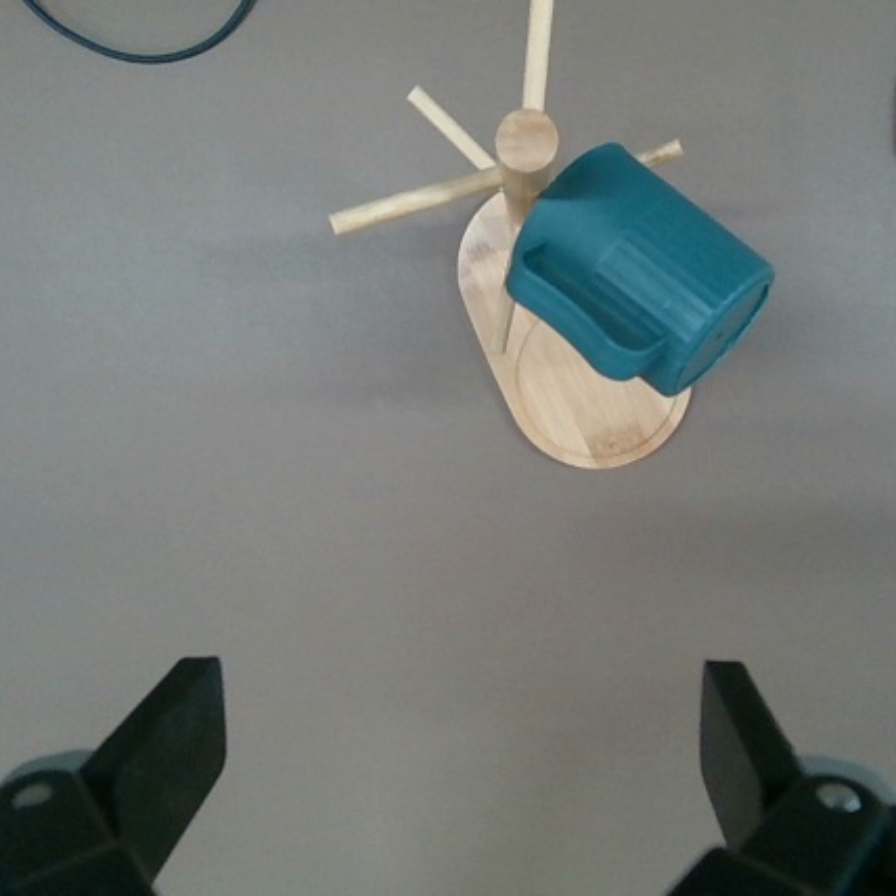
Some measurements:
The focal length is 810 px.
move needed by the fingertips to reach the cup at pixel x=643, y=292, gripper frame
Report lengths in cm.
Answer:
6.5 centimetres to the right, then 9.3 centimetres up, then 18.5 centimetres forward
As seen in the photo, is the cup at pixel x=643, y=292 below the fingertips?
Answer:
no
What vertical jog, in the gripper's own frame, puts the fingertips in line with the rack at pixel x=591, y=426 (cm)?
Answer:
0.7 centimetres up
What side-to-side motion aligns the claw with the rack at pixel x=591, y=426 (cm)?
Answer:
6.7 centimetres to the right
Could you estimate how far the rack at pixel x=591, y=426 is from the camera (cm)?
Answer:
approx. 59.8 centimetres
